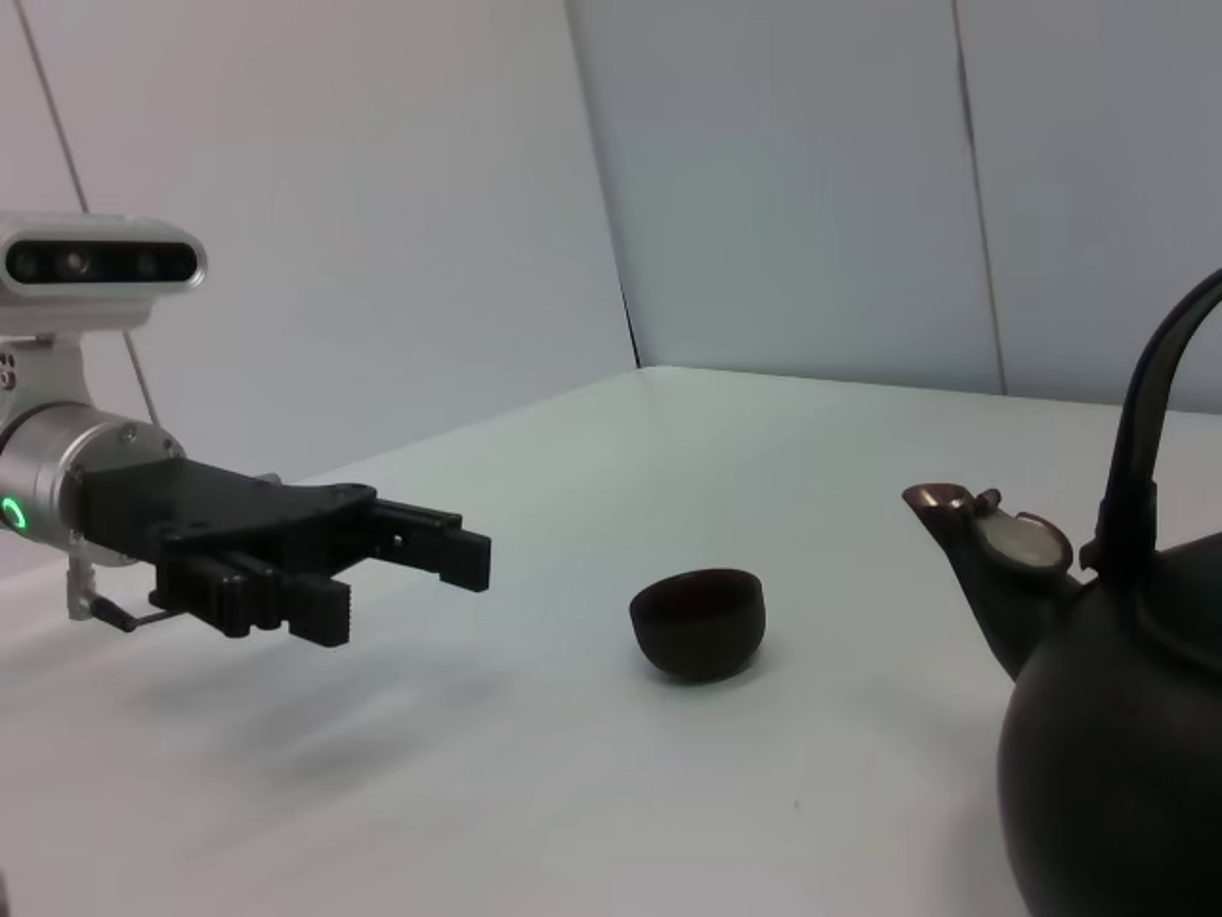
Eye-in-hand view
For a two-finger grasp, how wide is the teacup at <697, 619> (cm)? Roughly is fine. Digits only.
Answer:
5
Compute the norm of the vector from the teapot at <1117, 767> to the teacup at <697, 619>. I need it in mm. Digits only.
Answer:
226
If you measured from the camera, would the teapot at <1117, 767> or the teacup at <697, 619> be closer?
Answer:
teapot
